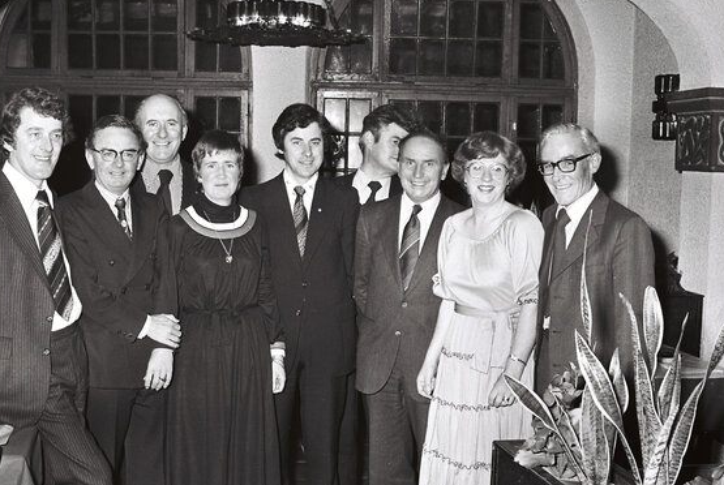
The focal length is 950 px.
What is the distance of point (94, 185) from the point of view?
3.27 meters

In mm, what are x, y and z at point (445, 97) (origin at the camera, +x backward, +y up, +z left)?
(-7208, 1094, -627)

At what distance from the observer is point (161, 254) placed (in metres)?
3.31

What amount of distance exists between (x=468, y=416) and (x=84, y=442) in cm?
128

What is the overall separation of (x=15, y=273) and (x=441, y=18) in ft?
16.0

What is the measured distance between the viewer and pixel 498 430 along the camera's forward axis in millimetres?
3261

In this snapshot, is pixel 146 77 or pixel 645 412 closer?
pixel 645 412

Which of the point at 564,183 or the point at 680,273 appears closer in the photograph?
the point at 564,183

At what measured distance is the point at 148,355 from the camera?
3290mm

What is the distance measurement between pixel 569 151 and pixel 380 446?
4.19 feet

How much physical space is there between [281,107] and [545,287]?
3925mm

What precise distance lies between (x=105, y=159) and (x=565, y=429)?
1784mm

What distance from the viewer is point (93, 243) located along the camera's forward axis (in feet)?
10.6

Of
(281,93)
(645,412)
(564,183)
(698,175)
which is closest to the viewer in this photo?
(645,412)

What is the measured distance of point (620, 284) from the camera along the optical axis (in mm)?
3177

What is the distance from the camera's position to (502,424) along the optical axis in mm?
3269

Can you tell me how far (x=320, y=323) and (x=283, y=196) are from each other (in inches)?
19.8

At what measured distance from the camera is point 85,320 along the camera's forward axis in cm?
323

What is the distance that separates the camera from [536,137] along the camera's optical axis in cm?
740

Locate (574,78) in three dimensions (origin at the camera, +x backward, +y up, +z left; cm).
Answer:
(-730, 124, -161)

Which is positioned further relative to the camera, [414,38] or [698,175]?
[414,38]

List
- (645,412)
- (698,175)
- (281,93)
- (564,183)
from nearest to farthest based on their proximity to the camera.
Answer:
(645,412) < (564,183) < (698,175) < (281,93)

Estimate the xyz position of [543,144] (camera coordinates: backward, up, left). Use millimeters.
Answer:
(-3298, 338, -621)
